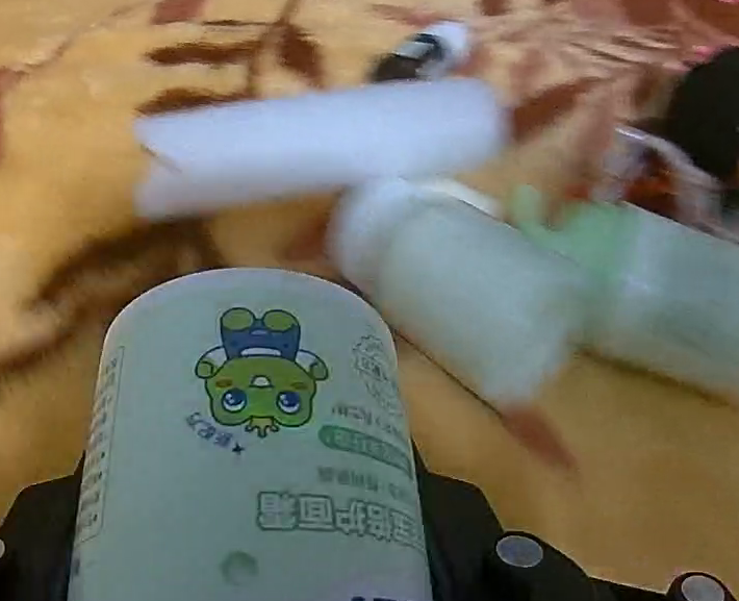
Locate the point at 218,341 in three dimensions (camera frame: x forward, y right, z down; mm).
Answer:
(75, -18, 5)

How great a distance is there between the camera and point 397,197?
7.21 inches

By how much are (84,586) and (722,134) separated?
0.297 metres

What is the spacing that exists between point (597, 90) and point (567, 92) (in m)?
0.024

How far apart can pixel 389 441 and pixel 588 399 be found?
0.110 m

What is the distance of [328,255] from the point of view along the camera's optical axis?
0.200m

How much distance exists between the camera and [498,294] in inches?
6.07

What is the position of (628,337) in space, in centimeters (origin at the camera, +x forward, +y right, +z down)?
(17.5, 7.5, 1.1)

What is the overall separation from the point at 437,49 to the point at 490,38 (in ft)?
0.221

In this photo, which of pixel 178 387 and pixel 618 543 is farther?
pixel 618 543

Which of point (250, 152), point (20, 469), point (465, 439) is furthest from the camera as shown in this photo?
point (250, 152)

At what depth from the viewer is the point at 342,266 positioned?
7.41 inches

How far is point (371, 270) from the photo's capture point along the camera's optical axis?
0.583 feet

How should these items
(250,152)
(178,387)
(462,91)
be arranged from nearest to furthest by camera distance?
(178,387), (250,152), (462,91)

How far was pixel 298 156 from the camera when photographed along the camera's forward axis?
0.181 m

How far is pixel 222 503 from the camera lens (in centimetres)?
6.3

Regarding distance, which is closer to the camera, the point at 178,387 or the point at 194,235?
the point at 178,387

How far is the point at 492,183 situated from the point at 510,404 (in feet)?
0.347

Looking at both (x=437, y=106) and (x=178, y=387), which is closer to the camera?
(x=178, y=387)

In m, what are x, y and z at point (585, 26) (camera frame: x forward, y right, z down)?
(0.358, 0.140, -0.166)

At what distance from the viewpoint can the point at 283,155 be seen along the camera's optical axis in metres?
0.179

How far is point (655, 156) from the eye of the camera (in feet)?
0.652

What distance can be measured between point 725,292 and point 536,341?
6.3 cm
